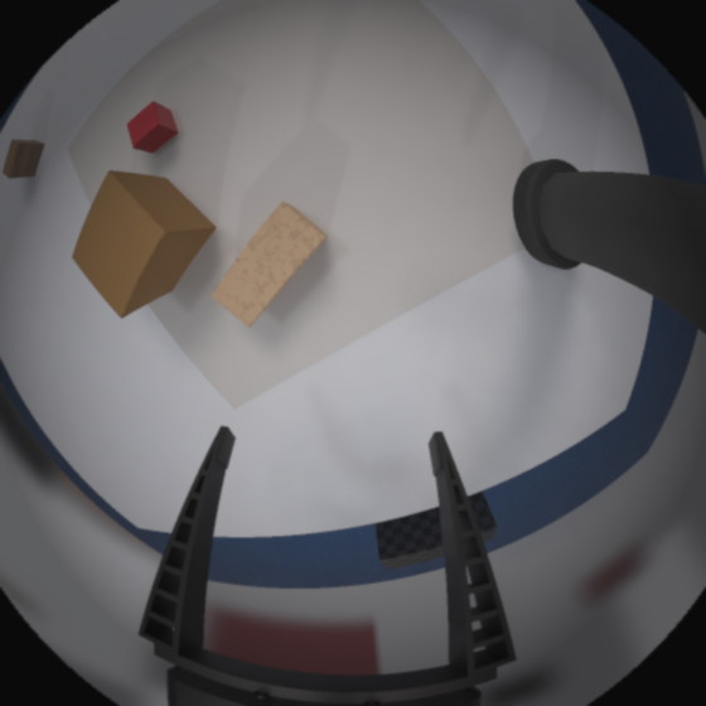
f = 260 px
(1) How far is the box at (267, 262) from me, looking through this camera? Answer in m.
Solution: Roughly 0.130 meters
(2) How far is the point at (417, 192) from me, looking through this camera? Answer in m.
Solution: Roughly 0.147 meters
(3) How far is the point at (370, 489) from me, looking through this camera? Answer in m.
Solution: Roughly 0.285 meters
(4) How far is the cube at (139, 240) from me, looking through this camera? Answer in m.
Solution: Roughly 0.093 meters
